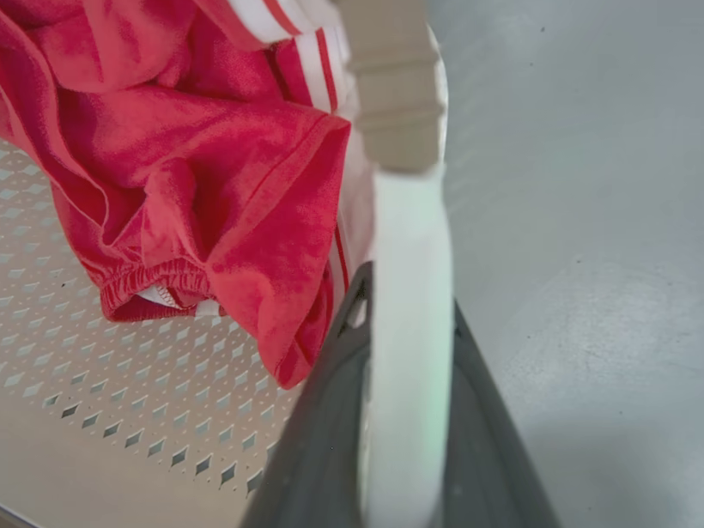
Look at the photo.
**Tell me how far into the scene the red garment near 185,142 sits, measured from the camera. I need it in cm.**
The distance from the camera to the red garment near 185,142 is 17.2 centimetres.

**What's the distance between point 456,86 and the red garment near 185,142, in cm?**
Straight-line distance, point 456,86 to the red garment near 185,142: 11.7 centimetres.

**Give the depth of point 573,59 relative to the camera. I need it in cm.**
The distance between the lens and point 573,59 is 16.3 centimetres.

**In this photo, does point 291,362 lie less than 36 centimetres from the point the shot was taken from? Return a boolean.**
True

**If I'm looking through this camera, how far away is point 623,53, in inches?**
Point 623,53 sits 6.1 inches from the camera.

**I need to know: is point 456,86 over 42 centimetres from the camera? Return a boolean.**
False

